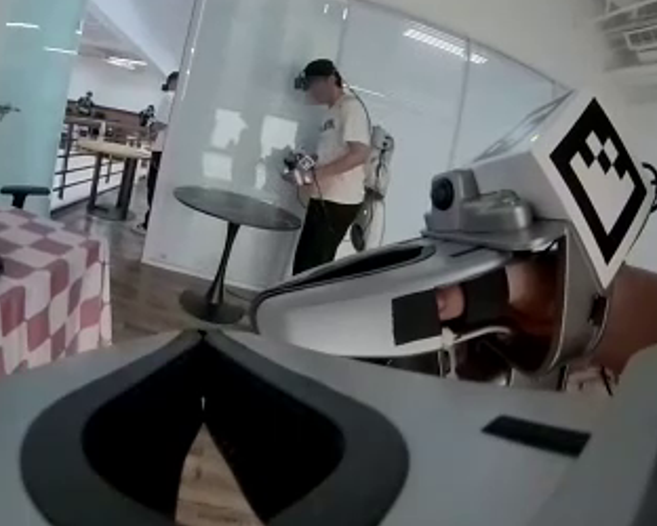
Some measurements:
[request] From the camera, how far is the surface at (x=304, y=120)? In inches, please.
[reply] 88 inches
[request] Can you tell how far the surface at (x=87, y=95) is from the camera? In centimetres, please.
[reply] 216 centimetres
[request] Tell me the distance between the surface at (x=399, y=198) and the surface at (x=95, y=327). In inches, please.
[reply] 94 inches
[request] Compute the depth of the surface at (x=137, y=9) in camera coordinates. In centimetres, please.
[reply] 167 centimetres
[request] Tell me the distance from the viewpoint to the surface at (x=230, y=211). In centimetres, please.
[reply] 162 centimetres
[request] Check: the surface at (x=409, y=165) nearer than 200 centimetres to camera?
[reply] no
